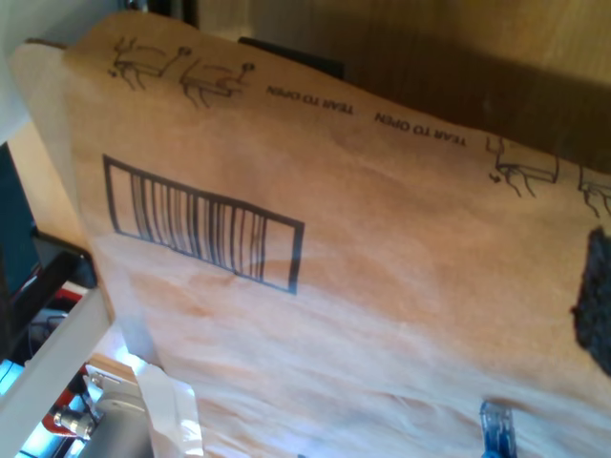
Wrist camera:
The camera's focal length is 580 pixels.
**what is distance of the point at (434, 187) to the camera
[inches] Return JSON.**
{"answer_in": 6.5}

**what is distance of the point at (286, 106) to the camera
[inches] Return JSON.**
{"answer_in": 6.8}

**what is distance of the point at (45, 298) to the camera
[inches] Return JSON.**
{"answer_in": 17.9}

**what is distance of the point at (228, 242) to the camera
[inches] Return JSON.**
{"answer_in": 7.9}

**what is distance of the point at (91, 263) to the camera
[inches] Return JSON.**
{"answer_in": 18.4}

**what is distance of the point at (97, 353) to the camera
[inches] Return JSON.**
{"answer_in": 22.5}

